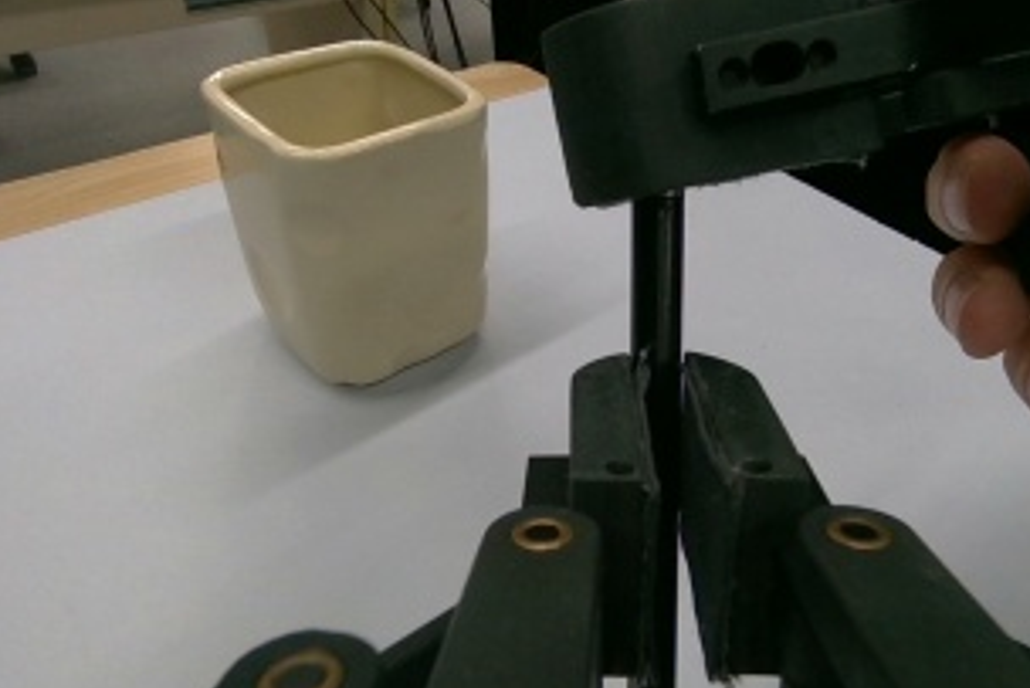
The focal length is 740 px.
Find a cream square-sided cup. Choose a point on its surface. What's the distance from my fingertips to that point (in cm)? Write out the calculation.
Where the fingertips would meet: at (646, 425), depth ≈ 11.4 cm
Cream square-sided cup: at (364, 174), depth ≈ 23.5 cm
Forward = object depth − fingertip depth = 23.5 − 11.4 = 12.1 cm
Right of the fingertips ≈ -8.0 cm
Down from the fingertips ≈ -7.2 cm
Straight-line distance = √(forward² + right² + down²) = √(12.1² + (-8.0)² + (-7.2)²) = 16.2 cm
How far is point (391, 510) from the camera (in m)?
0.26
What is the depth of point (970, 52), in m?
0.09
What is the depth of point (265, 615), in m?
0.23
